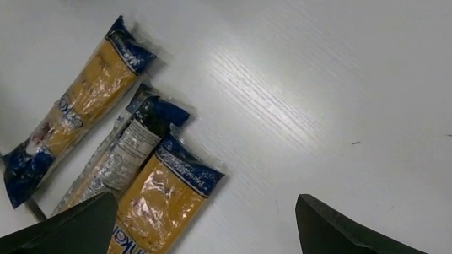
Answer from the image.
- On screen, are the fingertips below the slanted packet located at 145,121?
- yes
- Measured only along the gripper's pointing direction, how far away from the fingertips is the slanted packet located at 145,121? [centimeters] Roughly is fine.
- 19 centimetres
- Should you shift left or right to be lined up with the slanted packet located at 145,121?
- left
